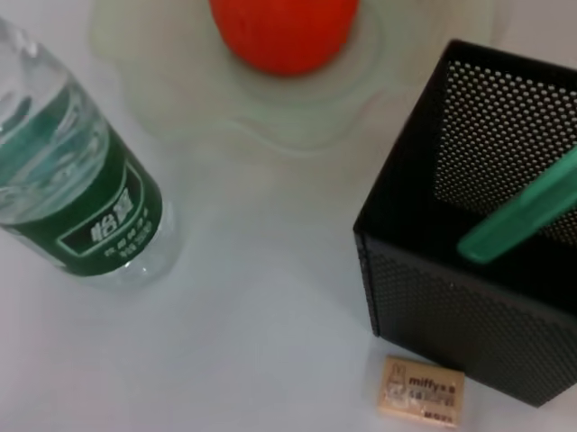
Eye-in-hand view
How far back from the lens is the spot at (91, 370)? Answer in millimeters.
approximately 257 mm

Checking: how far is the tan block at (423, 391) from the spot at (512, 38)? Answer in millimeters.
approximately 203 mm

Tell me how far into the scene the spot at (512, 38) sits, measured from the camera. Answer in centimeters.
approximately 30.5 cm

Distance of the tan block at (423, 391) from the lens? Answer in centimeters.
approximately 21.5 cm

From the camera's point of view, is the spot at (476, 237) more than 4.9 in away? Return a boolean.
true

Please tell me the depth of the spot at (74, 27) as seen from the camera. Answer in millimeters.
approximately 374 mm

